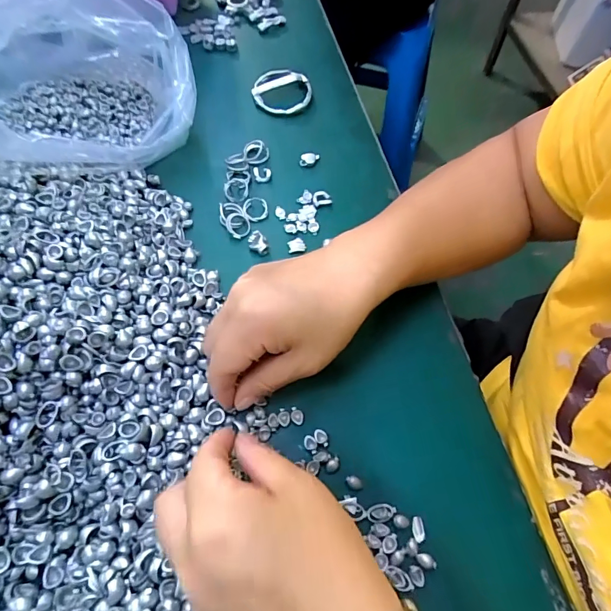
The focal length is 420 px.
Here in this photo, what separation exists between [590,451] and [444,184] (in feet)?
0.634

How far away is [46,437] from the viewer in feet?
0.829

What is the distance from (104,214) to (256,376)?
0.601 feet

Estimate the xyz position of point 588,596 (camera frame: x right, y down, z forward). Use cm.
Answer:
(12.9, 13.2, 19.3)

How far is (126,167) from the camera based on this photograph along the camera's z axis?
36.4 centimetres

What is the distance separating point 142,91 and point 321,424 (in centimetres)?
36.6

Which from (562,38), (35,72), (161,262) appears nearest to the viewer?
(161,262)

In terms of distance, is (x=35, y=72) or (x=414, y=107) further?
(x=414, y=107)

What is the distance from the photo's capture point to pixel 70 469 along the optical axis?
0.804 feet

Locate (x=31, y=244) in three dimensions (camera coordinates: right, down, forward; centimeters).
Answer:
(-18.6, -4.1, 28.8)

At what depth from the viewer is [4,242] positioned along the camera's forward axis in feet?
0.930

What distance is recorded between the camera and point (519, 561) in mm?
239

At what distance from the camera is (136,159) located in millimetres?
364

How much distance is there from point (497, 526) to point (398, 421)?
80 millimetres

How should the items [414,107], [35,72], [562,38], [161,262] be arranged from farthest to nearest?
[562,38] → [414,107] → [35,72] → [161,262]

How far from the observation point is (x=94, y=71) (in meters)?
0.429

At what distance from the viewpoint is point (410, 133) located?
113.4 cm

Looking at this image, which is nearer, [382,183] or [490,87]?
[382,183]

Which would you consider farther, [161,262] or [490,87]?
[490,87]

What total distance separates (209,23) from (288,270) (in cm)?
38.6

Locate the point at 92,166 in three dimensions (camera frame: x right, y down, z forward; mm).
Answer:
(-177, -115, 352)

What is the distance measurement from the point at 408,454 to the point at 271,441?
0.285 ft

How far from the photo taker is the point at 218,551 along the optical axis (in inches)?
6.34
